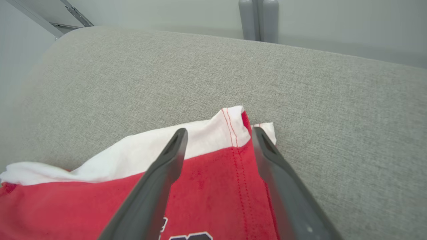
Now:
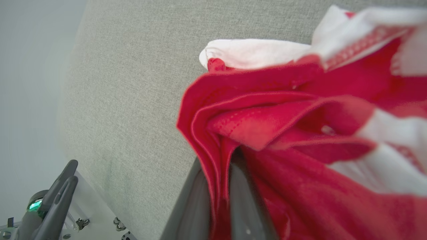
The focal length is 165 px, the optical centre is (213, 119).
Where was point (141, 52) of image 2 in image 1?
[39, 133]
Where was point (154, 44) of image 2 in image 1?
[50, 128]
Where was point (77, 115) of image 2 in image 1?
out of view
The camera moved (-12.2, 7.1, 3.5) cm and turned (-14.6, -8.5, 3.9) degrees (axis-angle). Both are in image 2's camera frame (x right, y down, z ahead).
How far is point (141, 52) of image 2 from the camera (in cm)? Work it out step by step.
Match in image 1: (39, 133)
Lens distortion: too large to triangulate
Depth ~ 23.7 cm
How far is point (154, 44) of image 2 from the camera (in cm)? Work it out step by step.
Match in image 1: (50, 128)
Lens distortion: too large to triangulate
Depth ~ 22.7 cm
